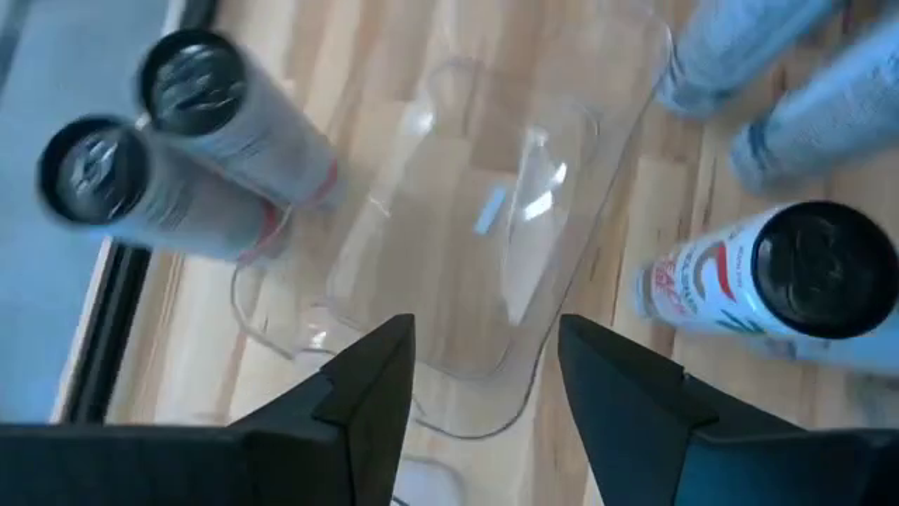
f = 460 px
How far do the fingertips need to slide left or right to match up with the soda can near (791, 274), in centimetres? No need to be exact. right 12
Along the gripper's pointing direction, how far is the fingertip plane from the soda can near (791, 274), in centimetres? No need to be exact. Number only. 7
